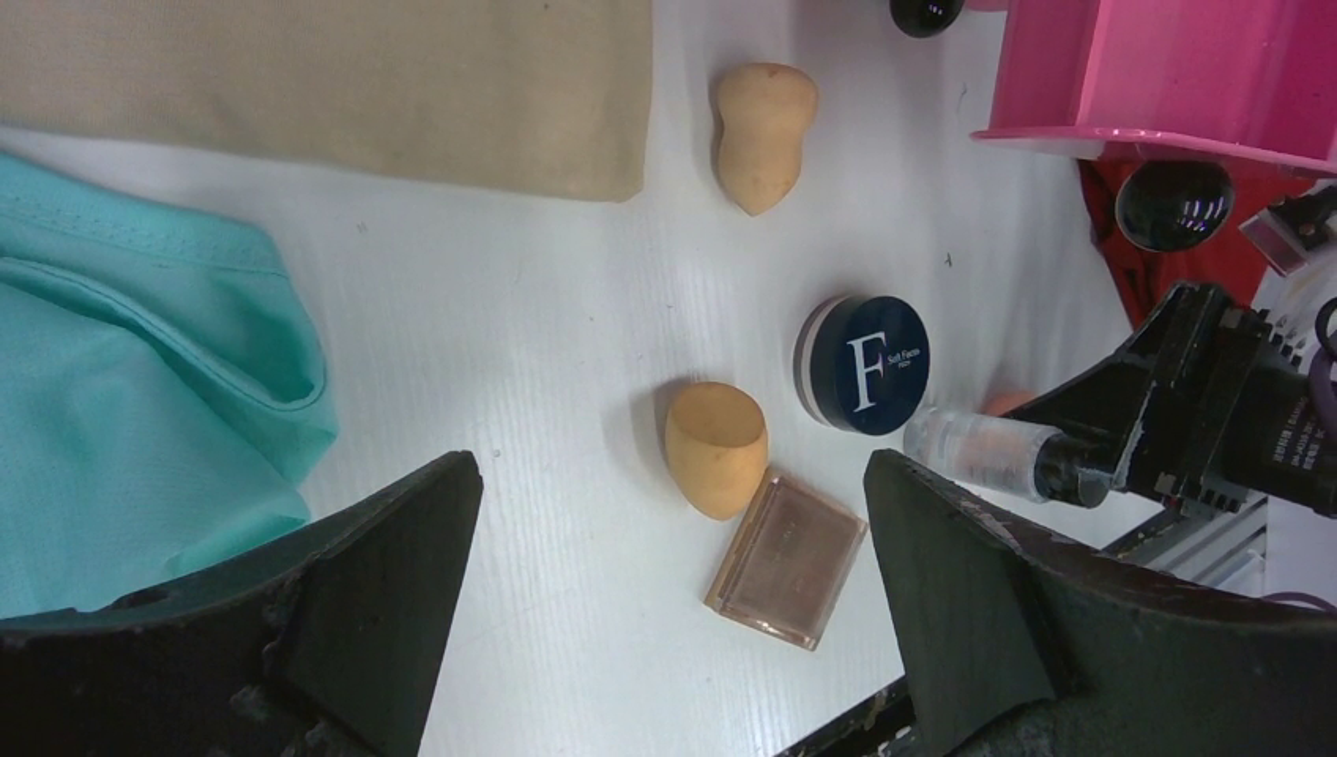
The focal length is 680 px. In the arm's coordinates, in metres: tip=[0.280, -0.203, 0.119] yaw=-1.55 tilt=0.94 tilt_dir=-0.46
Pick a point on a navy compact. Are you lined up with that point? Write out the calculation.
Navy compact: pixel (861, 354)
Where the gripper would land if lowered vertically: (508, 412)
Gap right in the picture: about 0.150 m
Gap up in the picture: about 0.017 m
Picture right, in the arm's axes = (cos(yaw), sin(yaw)) = (cos(-1.55), sin(-1.55)) = (0.021, -1.000)
Picture up, in the arm's axes = (-sin(yaw), cos(yaw)) = (1.000, 0.021)
Move = gap right * picture right + gap up * picture up = 0.150 * (0.021, -1.000) + 0.017 * (1.000, 0.021) = (0.020, -0.150) m
Target = tip + move = (0.280, -0.203) + (0.020, -0.150) = (0.300, -0.353) m
Length of the move = sqrt(0.020^2 + (-0.150)^2) = 0.151 m
Lined up (within 0.02 m)? 0.151 >= 0.02, so no
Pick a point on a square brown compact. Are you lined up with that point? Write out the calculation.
Square brown compact: pixel (782, 574)
Where the gripper would land if lowered vertically: (508, 412)
Gap right in the picture: about 0.123 m
Gap up in the picture: about -0.084 m
Picture right, in the arm's axes = (cos(yaw), sin(yaw)) = (cos(-1.55), sin(-1.55)) = (0.021, -1.000)
Picture up, in the arm's axes = (-sin(yaw), cos(yaw)) = (1.000, 0.021)
Move = gap right * picture right + gap up * picture up = 0.123 * (0.021, -1.000) + (-0.084) * (1.000, 0.021) = (-0.081, -0.125) m
Target = tip + move = (0.280, -0.203) + (-0.081, -0.125) = (0.199, -0.328) m
Length of the move = sqrt((-0.081)^2 + (-0.125)^2) = 0.149 m
Lined up (within 0.02 m)? 0.149 >= 0.02, so no
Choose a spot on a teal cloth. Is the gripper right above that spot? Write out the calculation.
Teal cloth: pixel (169, 429)
Where the gripper would land if lowered vertically: (508, 412)
Gap right in the picture: about -0.095 m
Gap up in the picture: about 0.006 m, ignoring height (the point only appears below the landing spot because of the viewpoint)
Picture right, in the arm's axes = (cos(yaw), sin(yaw)) = (cos(-1.55), sin(-1.55)) = (0.021, -1.000)
Picture up, in the arm's axes = (-sin(yaw), cos(yaw)) = (1.000, 0.021)
Move = gap right * picture right + gap up * picture up = -0.095 * (0.021, -1.000) + 0.006 * (1.000, 0.021) = (0.004, 0.095) m
Target = tip + move = (0.280, -0.203) + (0.004, 0.095) = (0.284, -0.108) m
Length of the move = sqrt(0.004^2 + 0.095^2) = 0.095 m
Lined up (within 0.02 m)? 0.095 >= 0.02, so no
